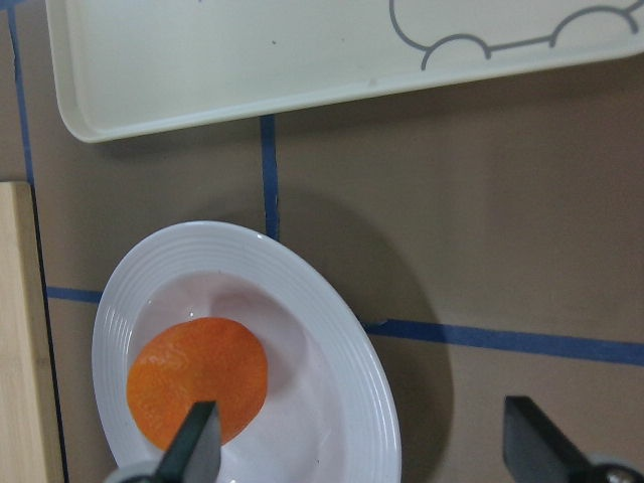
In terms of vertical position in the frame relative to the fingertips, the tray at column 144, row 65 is further up.
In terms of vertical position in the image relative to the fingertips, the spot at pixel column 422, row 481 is further down.
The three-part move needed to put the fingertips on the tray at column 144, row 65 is 5.1 inches left, 6.1 inches up and 6.4 inches forward.
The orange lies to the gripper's left.
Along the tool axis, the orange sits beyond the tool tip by 2.7 inches.
